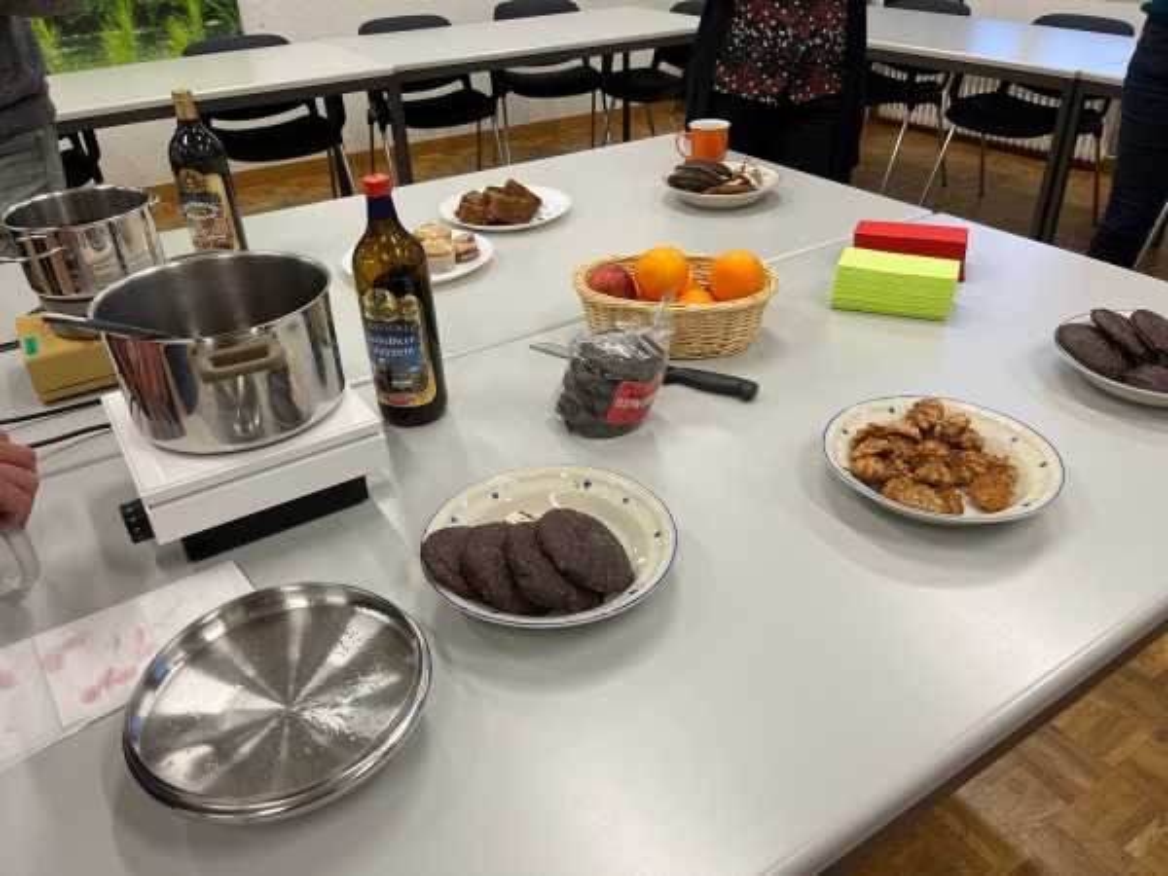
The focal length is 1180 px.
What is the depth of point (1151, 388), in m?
1.33
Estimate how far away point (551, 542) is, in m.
1.05
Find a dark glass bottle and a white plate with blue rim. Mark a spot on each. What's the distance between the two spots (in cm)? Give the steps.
Dark glass bottle: pixel (398, 314), depth ~ 124.7 cm
White plate with blue rim: pixel (583, 497), depth ~ 118.7 cm
Difference across the image ~ 27.3 cm
Depth difference = 124.7 - 118.7 = 6.0 cm
Straight-line distance = sqrt(difference across the image**2 + depth difference**2) = sqrt(27.3**2 + 6.0**2) = 28.0 cm
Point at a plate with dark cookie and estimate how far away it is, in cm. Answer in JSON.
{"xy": [549, 547], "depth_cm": 104.8}
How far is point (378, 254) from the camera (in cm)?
127.0
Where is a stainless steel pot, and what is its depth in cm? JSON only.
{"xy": [226, 349], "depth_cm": 106.8}
